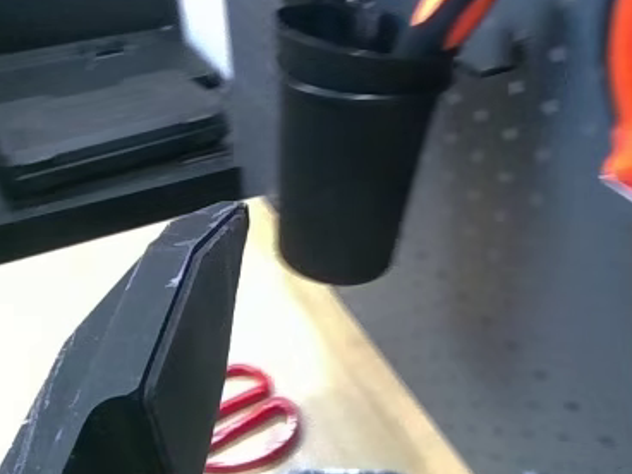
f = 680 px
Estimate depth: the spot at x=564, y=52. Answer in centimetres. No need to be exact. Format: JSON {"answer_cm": 28}
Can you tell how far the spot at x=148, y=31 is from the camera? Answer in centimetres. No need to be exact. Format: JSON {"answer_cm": 167}
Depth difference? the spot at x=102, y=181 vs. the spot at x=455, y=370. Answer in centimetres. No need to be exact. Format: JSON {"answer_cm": 57}
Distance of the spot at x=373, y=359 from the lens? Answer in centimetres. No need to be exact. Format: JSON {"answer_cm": 56}
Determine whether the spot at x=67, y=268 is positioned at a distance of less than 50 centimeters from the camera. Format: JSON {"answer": false}
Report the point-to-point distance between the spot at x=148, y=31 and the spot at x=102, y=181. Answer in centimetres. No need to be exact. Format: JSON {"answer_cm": 78}
